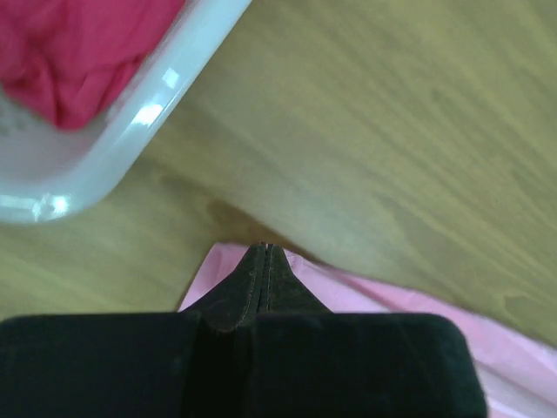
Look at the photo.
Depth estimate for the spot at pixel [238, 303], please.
About 3.3in from the camera.
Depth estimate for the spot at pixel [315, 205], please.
About 10.2in from the camera.
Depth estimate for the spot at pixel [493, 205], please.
About 12.1in from the camera.
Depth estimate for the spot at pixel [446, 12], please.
About 10.2in from the camera.
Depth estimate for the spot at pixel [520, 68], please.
About 11.4in from the camera.
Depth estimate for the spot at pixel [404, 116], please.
About 10.5in from the camera.
